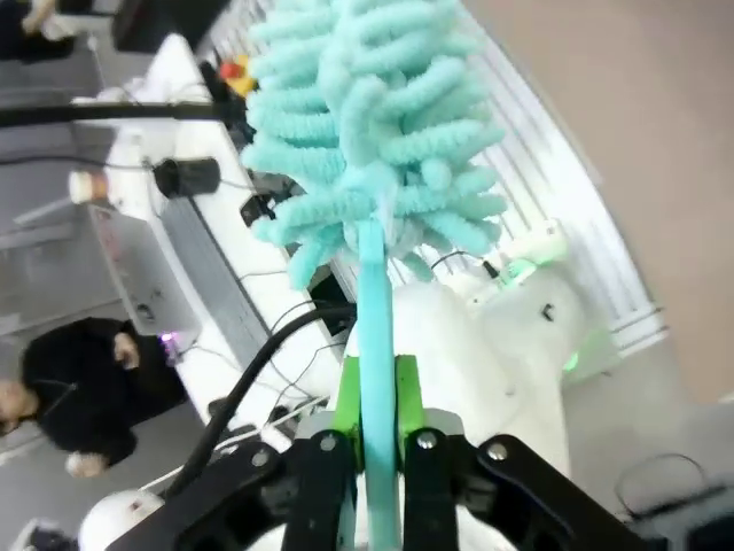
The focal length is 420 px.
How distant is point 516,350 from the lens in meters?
0.383

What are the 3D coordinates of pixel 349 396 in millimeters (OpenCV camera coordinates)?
(-5, 33, 119)

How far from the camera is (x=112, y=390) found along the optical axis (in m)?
1.335

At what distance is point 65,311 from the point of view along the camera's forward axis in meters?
2.187

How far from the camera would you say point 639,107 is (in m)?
0.351

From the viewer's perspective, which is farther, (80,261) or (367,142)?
(80,261)

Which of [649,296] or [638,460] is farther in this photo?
[638,460]

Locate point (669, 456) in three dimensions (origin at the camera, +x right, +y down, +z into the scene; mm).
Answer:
(1072, 614, 1097)

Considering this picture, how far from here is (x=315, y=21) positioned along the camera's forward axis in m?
0.097

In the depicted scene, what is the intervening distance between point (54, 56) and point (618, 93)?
2.862m

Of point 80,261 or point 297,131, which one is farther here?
point 80,261

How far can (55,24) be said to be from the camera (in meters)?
1.505

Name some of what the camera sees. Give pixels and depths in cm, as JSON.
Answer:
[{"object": "teal fluffy duster", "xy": [367, 127], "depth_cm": 9.3}]

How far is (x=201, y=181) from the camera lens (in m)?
0.770

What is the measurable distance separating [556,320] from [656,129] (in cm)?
25.3

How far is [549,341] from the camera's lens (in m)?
0.421

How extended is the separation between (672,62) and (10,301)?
301.9 cm

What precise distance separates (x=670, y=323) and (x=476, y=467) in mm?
433
